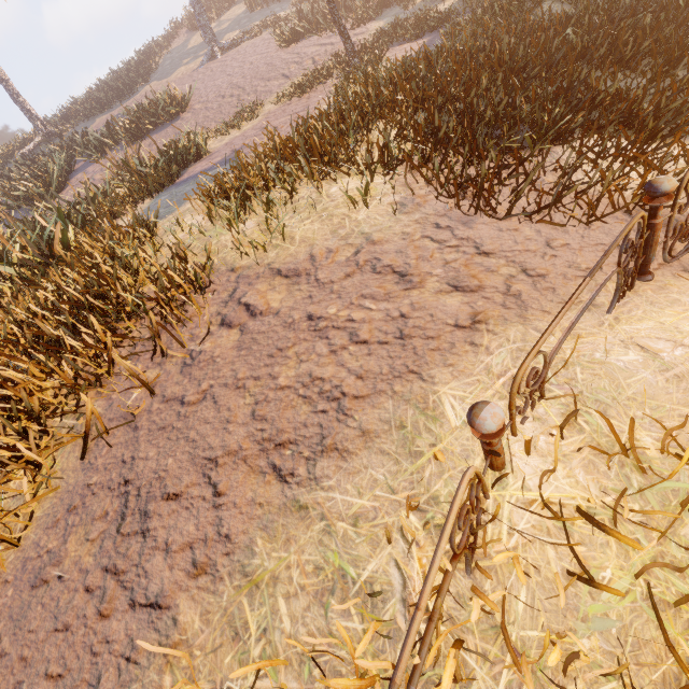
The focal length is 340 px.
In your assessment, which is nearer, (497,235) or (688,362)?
(688,362)

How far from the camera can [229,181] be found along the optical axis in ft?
16.1

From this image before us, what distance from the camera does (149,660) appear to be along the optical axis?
167cm

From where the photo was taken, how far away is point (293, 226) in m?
3.92

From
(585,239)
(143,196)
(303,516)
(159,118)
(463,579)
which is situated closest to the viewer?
(463,579)

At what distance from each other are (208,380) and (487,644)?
7.47ft

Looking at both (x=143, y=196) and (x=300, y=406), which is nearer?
(x=300, y=406)

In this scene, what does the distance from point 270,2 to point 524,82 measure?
97.5ft

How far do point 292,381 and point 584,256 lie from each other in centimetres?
263

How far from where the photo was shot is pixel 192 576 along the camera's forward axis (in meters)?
1.81

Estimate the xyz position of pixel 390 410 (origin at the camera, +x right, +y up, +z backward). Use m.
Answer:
(0.28, -0.40, -2.10)

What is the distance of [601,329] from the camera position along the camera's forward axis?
2.24 meters

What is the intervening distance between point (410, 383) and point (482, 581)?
106 centimetres

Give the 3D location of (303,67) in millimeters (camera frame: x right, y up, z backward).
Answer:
(-1583, 10587, -13156)

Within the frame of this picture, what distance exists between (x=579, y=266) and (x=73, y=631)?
13.3 ft

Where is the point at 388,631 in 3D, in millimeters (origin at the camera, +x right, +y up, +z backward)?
(199, -1307, -1569)

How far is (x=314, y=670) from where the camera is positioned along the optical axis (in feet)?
5.08

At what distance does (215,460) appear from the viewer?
2.14 m

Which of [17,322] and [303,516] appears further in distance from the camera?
[17,322]

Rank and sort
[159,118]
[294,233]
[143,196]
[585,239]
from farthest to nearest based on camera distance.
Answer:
1. [159,118]
2. [143,196]
3. [294,233]
4. [585,239]

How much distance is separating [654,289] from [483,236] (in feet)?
4.41

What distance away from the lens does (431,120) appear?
4.29 m

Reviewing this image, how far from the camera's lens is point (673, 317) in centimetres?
224
